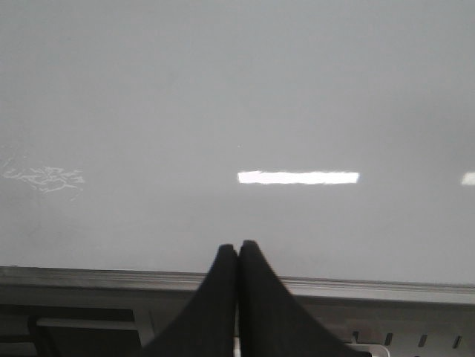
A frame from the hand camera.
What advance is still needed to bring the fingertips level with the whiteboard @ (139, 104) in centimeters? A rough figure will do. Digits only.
28
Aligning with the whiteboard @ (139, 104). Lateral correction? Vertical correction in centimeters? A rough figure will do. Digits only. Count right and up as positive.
[-10, 0]
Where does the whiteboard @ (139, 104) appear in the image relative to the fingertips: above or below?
above
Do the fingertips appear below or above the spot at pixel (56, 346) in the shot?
above
